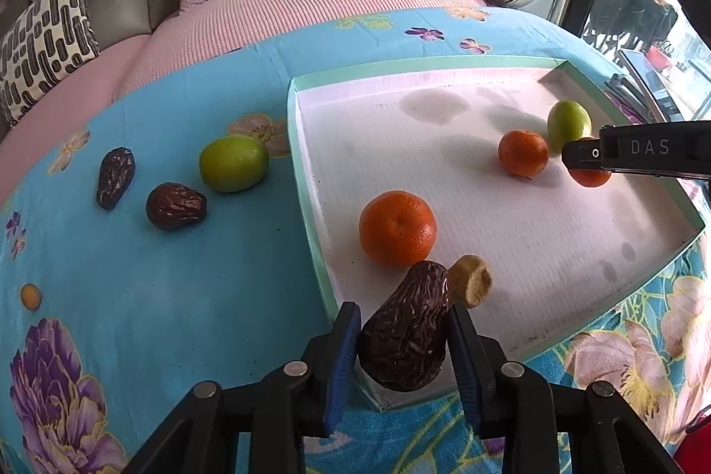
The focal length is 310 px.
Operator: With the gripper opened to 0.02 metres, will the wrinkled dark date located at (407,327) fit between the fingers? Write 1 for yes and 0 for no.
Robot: 0
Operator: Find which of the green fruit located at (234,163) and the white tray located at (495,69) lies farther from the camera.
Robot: white tray
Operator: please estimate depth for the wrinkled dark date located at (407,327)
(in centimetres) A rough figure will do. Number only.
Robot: 10
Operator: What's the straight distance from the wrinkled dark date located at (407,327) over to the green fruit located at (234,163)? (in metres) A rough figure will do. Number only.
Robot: 0.15
